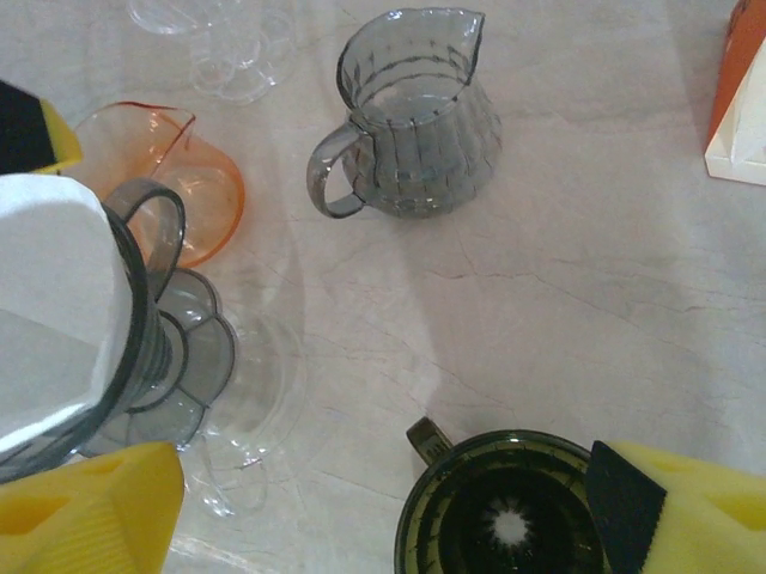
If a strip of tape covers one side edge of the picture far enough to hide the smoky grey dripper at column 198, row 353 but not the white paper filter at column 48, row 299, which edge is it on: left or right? right
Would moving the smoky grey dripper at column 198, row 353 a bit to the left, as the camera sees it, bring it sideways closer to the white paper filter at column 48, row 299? yes
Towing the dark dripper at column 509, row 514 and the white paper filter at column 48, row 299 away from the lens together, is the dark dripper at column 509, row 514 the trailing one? no
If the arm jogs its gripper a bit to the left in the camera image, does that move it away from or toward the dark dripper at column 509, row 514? away from
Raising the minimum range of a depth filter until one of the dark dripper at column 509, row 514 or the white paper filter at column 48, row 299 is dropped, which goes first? the white paper filter
